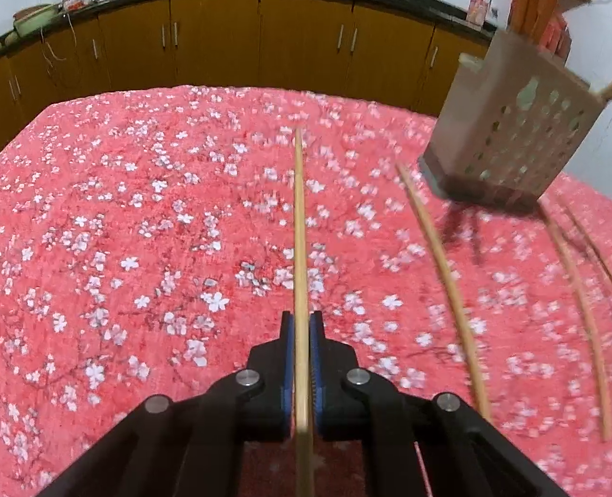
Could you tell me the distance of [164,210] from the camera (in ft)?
0.55

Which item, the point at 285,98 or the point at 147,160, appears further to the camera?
the point at 285,98

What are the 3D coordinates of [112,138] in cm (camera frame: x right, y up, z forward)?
(-17.6, 10.1, 21.1)

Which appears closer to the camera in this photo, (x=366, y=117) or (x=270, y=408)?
(x=270, y=408)

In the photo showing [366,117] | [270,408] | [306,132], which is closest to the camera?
[270,408]

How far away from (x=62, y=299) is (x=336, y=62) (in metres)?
1.30

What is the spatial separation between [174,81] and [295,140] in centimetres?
123.9

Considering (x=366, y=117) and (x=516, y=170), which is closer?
(x=516, y=170)

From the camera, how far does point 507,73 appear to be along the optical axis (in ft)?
0.40

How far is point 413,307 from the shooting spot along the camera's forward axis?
0.489 ft

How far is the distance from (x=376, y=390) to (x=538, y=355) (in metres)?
0.15

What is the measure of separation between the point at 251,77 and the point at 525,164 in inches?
48.71

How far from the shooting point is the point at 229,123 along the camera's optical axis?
9.33 inches

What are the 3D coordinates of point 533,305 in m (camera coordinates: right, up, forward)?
(0.161, -0.040, 0.159)

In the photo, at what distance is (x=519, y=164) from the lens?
0.18 meters

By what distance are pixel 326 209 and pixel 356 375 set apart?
12.6cm

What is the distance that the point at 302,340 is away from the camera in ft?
0.35

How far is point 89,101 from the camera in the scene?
0.26m

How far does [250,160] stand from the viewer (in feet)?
0.68

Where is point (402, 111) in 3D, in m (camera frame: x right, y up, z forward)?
(0.113, 0.159, 0.303)

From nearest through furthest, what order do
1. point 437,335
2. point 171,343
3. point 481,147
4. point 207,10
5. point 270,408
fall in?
point 270,408 → point 171,343 → point 437,335 → point 481,147 → point 207,10

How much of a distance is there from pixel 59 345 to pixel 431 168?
0.28 m

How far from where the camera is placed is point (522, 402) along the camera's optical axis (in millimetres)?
116
